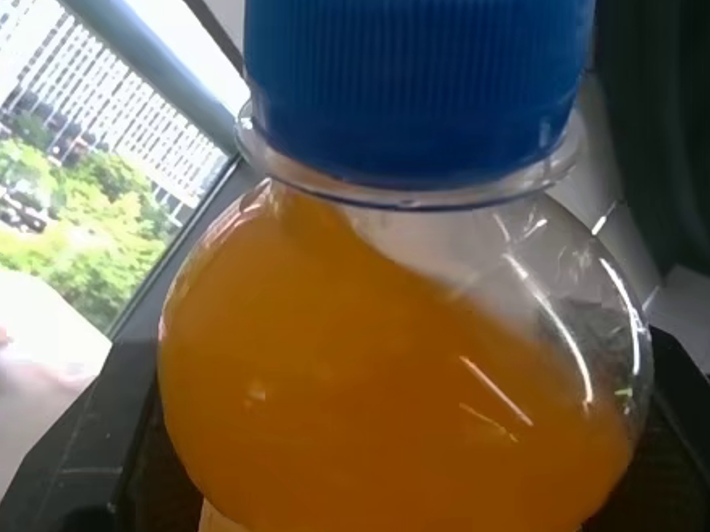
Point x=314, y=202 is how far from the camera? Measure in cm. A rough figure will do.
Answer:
About 6 cm.
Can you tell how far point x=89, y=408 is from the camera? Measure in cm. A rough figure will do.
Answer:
About 7 cm.
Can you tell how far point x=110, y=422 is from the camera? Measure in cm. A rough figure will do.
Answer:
About 6 cm.
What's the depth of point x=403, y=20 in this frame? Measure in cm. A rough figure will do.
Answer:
About 6 cm.
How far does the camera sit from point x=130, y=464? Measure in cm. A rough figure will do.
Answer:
About 6 cm.
